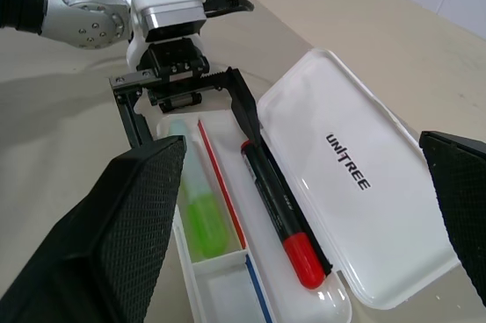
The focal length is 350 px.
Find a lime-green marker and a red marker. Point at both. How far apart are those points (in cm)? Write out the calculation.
Lime-green marker: at (206, 220), depth ≈ 23.5 cm
Red marker: at (300, 251), depth ≈ 23.3 cm
Difference in the image plane ≈ 6.7 cm
Depth difference = 23.5 - 23.3 = 0.2 cm
Distance = √(difference in the image plane² + depth difference²) = √(6.7² + 0.2²) = 6.7 cm
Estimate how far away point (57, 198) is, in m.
0.245
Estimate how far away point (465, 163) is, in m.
0.080
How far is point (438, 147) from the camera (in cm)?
9.3
